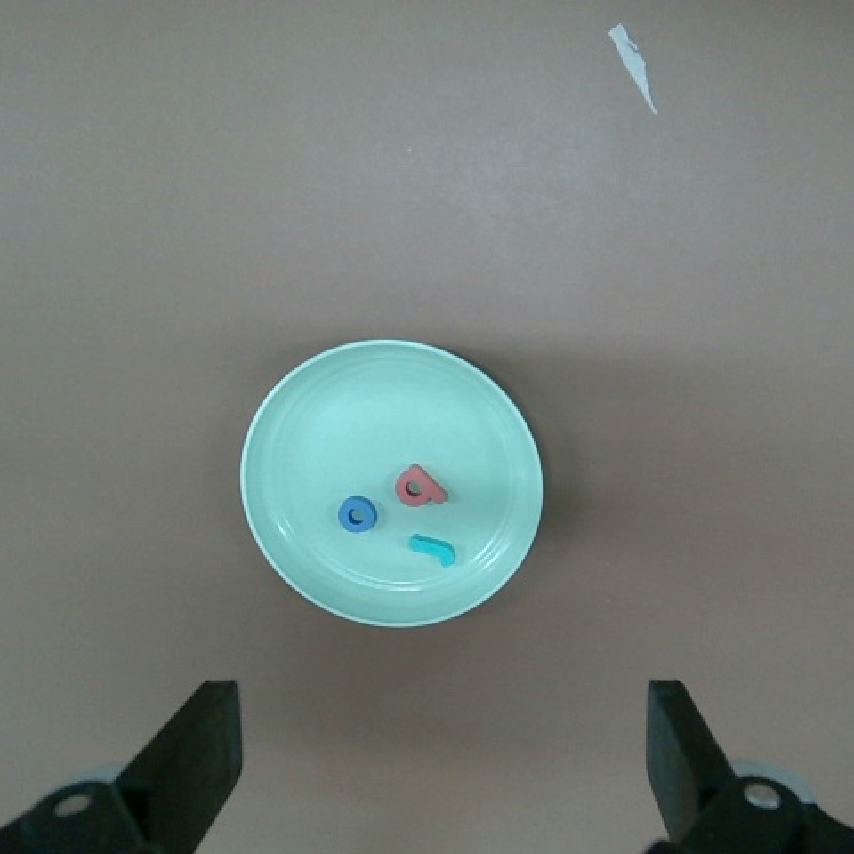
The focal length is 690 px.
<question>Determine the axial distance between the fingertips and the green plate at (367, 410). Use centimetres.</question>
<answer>30.4</answer>
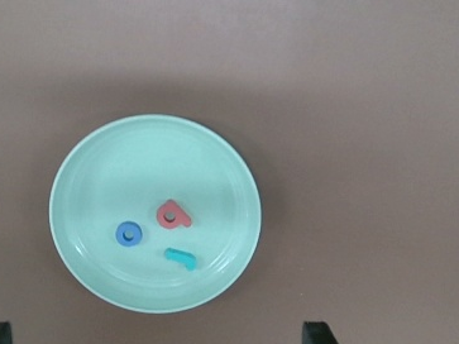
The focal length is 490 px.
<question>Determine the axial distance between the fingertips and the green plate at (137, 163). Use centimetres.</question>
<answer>31.0</answer>
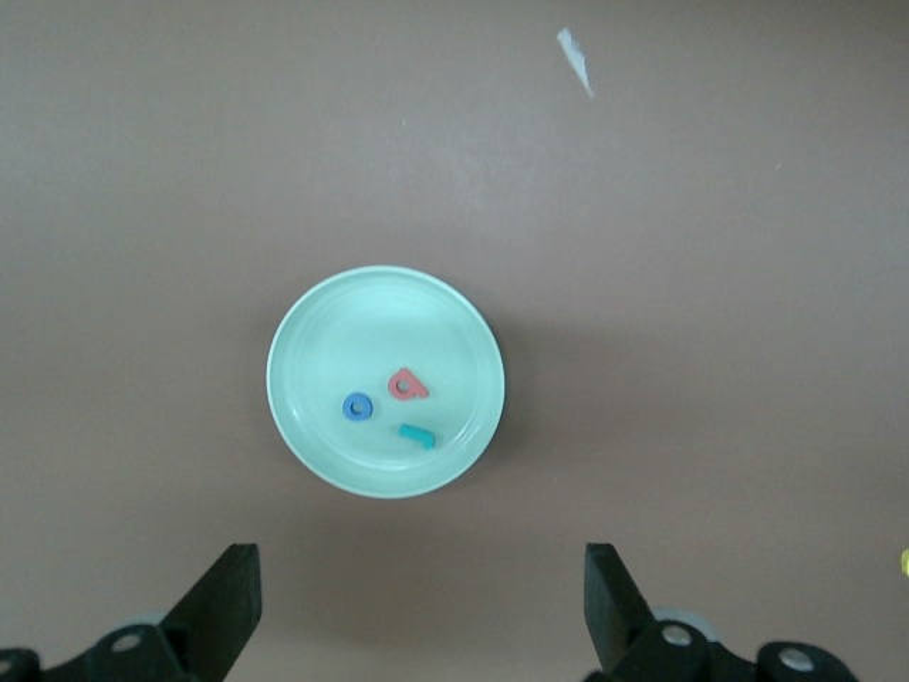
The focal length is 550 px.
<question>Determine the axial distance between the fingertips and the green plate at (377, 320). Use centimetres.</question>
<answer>31.2</answer>
